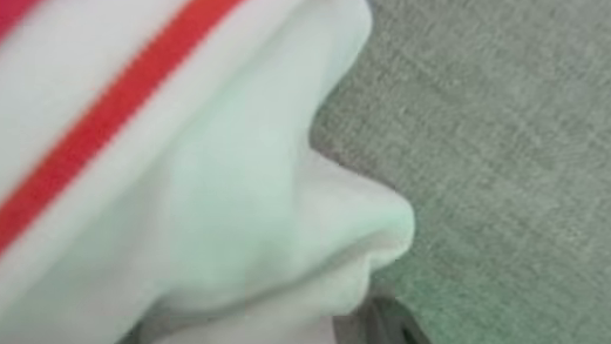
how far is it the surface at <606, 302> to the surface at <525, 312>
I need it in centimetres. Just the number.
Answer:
1.5
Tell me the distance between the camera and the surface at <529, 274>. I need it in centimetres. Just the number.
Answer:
10.0
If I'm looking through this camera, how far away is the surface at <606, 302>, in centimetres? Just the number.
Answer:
10.2
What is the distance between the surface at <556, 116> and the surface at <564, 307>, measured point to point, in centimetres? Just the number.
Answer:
3.2
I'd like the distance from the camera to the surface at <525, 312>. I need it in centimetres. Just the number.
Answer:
9.9
